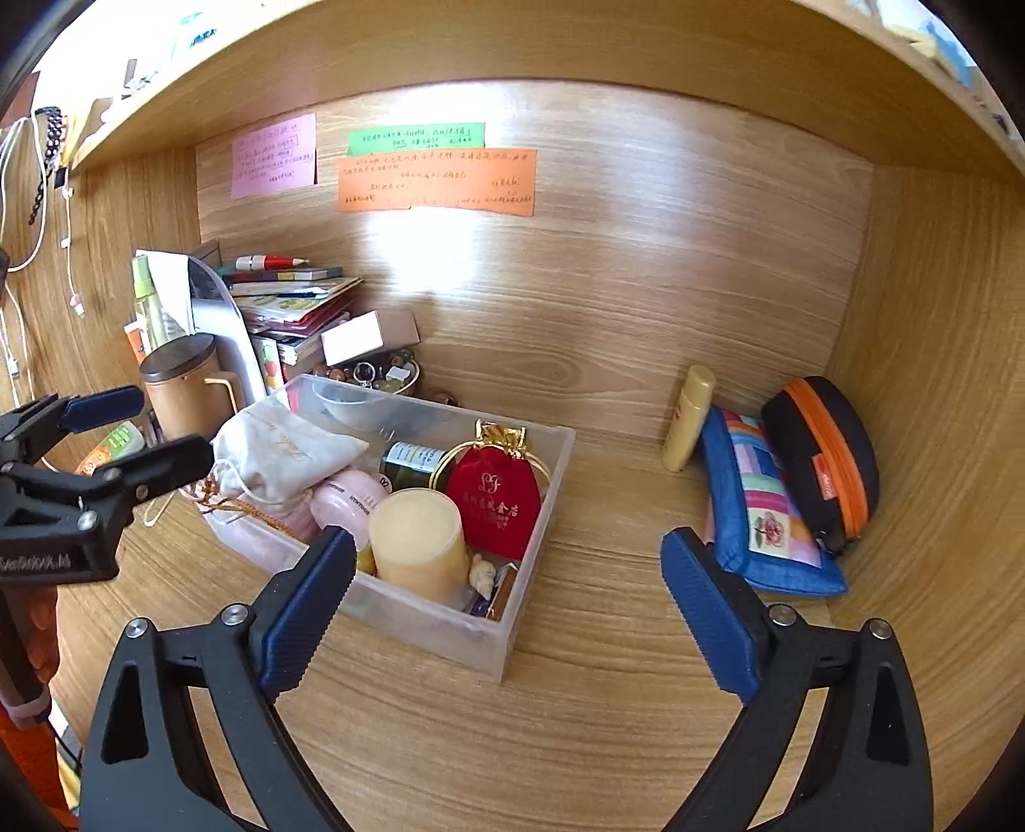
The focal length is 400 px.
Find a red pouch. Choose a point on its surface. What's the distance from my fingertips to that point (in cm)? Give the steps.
Where the fingertips would meet: at (509, 533), depth ≈ 12.9 cm
Red pouch: at (492, 486), depth ≈ 25.5 cm
Forward = object depth - fingertip depth = 25.5 - 12.9 = 12.6 cm
Right of the fingertips ≈ -0.9 cm
Down from the fingertips ≈ 0.4 cm
Straight-line distance = sqrt(forward^2 + right^2 + down^2) = sqrt(12.6^2 + (-0.9)^2 + 0.4^2) = 12.6 cm
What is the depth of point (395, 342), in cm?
35.6
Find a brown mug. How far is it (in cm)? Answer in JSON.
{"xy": [193, 397], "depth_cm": 28.6}
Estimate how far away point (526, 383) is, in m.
0.405
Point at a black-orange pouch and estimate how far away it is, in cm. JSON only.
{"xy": [817, 434], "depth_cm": 22.6}
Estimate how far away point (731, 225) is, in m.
0.270
